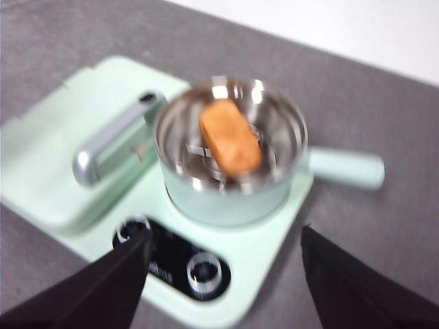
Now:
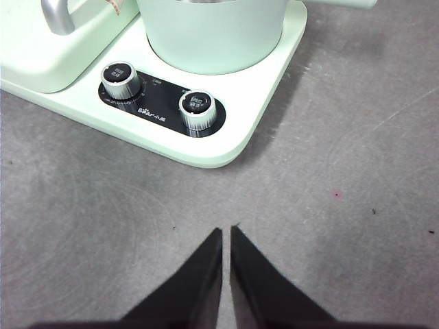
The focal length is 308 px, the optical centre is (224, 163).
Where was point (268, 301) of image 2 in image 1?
on the gripper
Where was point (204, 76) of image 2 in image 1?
[213, 229]
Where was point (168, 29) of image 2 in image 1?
[184, 195]
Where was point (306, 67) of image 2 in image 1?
[311, 209]
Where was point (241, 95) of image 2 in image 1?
[246, 256]
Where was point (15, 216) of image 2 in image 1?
out of view
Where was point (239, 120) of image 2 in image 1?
[243, 286]
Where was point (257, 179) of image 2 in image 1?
out of view
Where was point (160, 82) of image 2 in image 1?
[171, 234]
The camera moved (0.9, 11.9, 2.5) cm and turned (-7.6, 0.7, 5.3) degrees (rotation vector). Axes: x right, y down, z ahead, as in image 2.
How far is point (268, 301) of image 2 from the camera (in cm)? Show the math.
Same point in image 1: it moves with the camera, so can't triangulate
Depth ≈ 7.2 cm
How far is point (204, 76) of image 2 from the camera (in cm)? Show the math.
Same point in image 1: (213, 229)
Lens distortion: small
With the camera's turn undone = (213, 229) rotated by (7.6, -0.7, -5.3) degrees = (214, 188)
Parallax in y = 188 - 76 = 112 px
Pixels from centre = 188 - 163 = 25 px
Depth = (focal length · move down - pixels from centre · move ahead) / parallax = (308 · 11.9 - 25 · 2.5) / 112 = (3665.2 - 62.5) / 112 = 3602.7 / 112 = 32.2 cm
